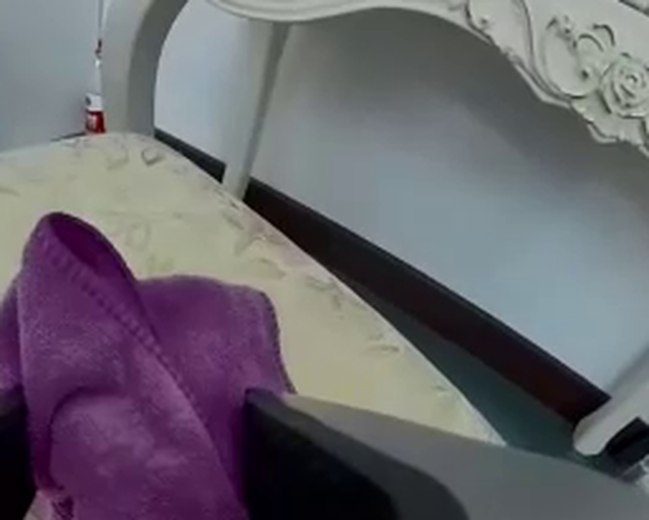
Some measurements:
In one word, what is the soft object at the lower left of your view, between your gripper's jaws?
Cloth
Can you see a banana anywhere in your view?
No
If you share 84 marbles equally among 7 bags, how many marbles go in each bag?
Each bag gets 12 marbles.
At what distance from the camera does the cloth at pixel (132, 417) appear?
7.3 cm
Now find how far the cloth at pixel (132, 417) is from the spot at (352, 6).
31.2 cm
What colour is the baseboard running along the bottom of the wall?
Dark brown
